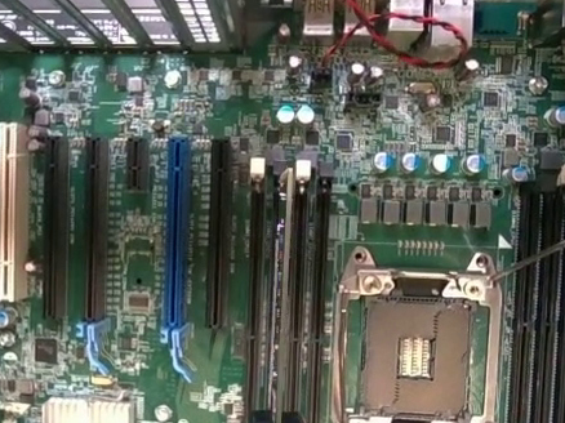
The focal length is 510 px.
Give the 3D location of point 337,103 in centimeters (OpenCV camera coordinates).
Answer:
(2.6, -5.1, 24.8)

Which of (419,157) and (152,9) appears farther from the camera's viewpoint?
(419,157)

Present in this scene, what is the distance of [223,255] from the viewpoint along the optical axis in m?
0.24

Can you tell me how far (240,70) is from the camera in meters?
0.25

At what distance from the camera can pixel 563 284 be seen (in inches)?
9.67

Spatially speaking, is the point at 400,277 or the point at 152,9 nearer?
the point at 152,9

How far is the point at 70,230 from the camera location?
0.805ft

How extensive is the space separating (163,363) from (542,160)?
0.20 metres

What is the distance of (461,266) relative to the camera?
0.812ft

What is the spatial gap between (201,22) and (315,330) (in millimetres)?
148

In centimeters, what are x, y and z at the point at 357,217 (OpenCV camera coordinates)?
(3.6, 0.3, 24.7)

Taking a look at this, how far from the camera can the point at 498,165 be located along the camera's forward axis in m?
0.25

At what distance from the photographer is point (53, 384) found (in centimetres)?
24.6

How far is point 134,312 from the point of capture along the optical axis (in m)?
0.25

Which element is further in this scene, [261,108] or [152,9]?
[261,108]

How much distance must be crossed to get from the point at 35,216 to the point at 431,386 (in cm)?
21.2

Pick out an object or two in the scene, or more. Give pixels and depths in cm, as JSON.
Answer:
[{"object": "ram", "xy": [276, 308], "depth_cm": 24.2}]

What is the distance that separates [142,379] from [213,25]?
0.17m
